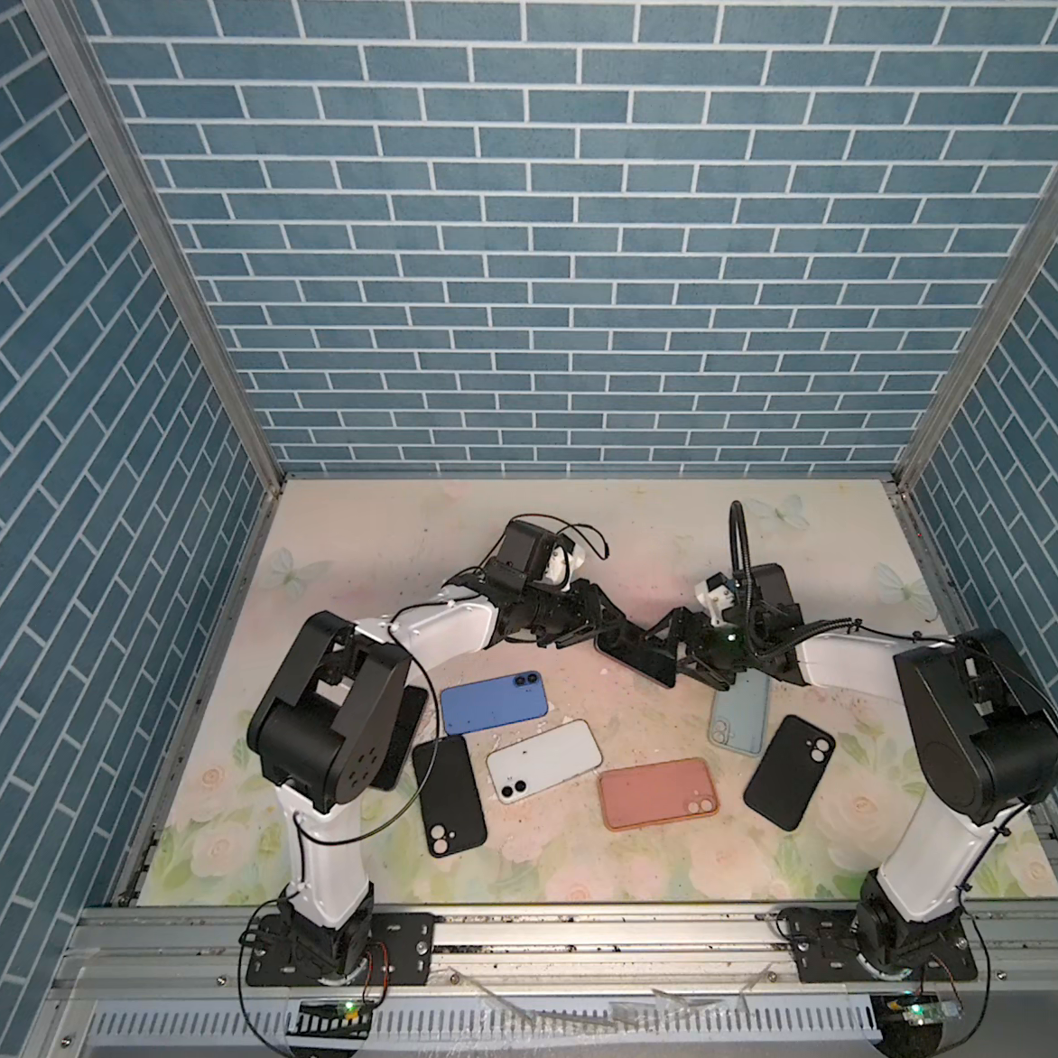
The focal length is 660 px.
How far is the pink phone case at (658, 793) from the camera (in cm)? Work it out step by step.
Edge pixels: (600, 800), (716, 786)
Physical size ≈ 15.5 cm
Size in the image = √((716 - 600)² + (800 - 786)²) = 117 px
Distance from the camera = focal length · physical size / size in the image = 660 · 15.5 / 117 = 87.4 cm
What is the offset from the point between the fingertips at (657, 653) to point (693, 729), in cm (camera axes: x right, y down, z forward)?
4.6, 10.2, -3.3
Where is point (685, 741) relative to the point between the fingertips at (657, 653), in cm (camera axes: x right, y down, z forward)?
3.2, 11.4, -4.6
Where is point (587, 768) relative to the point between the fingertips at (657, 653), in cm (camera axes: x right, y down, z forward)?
-10.4, 14.2, -7.3
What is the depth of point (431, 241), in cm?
93.1
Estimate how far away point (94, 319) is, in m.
0.801
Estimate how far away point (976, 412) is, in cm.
107.3
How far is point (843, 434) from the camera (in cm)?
119.6
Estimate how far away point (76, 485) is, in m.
0.766
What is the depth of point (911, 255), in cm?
95.1
